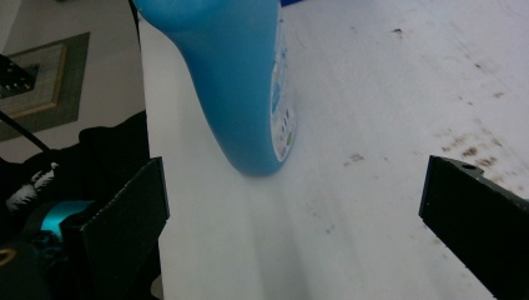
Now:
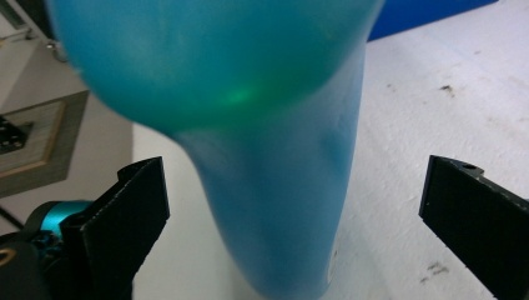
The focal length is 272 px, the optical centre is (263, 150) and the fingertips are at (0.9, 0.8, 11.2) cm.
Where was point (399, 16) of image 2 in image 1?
out of view
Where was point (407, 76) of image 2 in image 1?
[368, 20]
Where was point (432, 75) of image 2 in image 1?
[389, 19]
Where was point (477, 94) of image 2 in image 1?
[420, 36]
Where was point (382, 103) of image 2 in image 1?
[343, 42]
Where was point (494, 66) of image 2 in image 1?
[441, 13]
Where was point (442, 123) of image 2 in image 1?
[386, 59]
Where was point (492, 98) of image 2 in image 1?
[431, 39]
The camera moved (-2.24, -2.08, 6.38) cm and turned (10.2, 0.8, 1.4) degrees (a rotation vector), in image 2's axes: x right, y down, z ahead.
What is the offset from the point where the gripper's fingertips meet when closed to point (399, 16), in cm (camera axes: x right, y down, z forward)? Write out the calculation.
In image 1: out of view, so can't triangulate
Depth by eye ≈ 25.5 cm
Right of the camera ≈ 13.0 cm
Down from the camera ≈ -12.7 cm
From the fingertips = (right, down, depth) − fingertips = (13.0, -12.7, 25.5) − (0.9, 0.8, 11.2) = (12.1, -13.5, 14.3) cm
Would the fingertips close on that exact spot? no
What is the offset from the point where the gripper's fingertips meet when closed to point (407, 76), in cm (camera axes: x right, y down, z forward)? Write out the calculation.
In image 1: (368, 20)
Lens distortion: small
Corrected for the turn = (368, 20) rotated by (-10.2, -0.8, -1.4) degrees = (355, 74)
Disparity in x = 355 − 407 = -52 px
Pixels from centre = 355 − 263 = 92 px
Depth = (focal length × move right − pixels from centre × move ahead) / disparity = (272 × (-2.24) − 92 × 6.38) / (-52) = (-609.28 − 586.96) / (-52) = -1196.24 / (-52) = 23.0 cm
Right of the camera ≈ 12.3 cm
Down from the camera ≈ -6.3 cm
From the fingertips = (right, down, depth) − fingertips = (12.3, -6.3, 23.0) − (0.9, 0.8, 11.2) = (11.4, -7.1, 11.8) cm
Would the fingertips close on that exact spot? no
